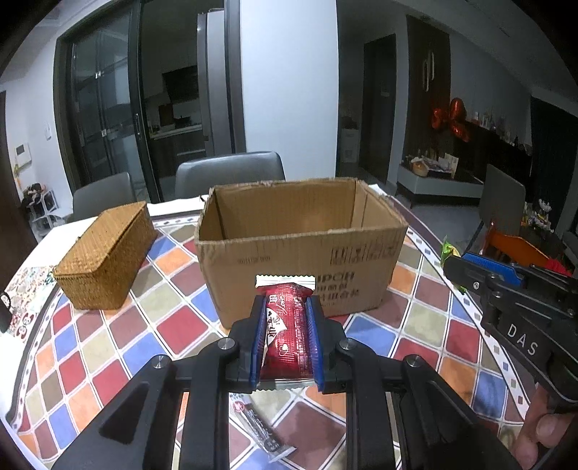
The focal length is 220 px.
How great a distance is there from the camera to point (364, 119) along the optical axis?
2930 mm

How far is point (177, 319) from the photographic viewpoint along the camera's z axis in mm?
303

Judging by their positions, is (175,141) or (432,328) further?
(175,141)

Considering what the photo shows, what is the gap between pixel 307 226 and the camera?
37.5 cm

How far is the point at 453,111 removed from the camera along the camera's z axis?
67.03 inches

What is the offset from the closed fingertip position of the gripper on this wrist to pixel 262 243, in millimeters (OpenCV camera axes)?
(-22, -37, 78)

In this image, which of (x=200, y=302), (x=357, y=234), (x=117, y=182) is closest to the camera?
(x=357, y=234)

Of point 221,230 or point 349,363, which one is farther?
point 221,230

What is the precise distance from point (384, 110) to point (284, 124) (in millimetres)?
2032

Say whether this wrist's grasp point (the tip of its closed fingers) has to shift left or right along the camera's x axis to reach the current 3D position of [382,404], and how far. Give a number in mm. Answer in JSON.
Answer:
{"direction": "right", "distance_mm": 26}

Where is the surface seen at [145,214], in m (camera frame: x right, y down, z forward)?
(-0.328, -0.072, 0.438)

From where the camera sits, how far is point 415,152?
211.1cm

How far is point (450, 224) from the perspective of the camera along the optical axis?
189.3 cm

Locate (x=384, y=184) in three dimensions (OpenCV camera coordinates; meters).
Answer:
(1.320, -0.820, 2.701)

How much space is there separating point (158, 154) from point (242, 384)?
371.9cm

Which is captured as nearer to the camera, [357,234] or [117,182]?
[357,234]

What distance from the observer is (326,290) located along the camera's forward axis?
26.1cm

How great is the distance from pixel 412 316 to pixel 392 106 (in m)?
2.836

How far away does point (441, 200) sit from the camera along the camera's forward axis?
2206mm

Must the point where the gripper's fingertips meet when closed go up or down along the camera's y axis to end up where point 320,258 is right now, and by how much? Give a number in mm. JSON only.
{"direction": "up", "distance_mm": 21}

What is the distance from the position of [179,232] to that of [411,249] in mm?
542

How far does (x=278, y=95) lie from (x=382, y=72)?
7.268 feet

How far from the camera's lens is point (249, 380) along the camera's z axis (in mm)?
61

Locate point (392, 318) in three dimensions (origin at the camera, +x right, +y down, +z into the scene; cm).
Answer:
(16.0, 11.0, 29.7)

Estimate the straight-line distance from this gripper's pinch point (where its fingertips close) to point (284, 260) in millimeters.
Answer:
95

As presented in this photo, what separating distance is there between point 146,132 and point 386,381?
1.749 meters

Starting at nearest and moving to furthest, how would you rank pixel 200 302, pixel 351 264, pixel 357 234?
pixel 357 234
pixel 351 264
pixel 200 302
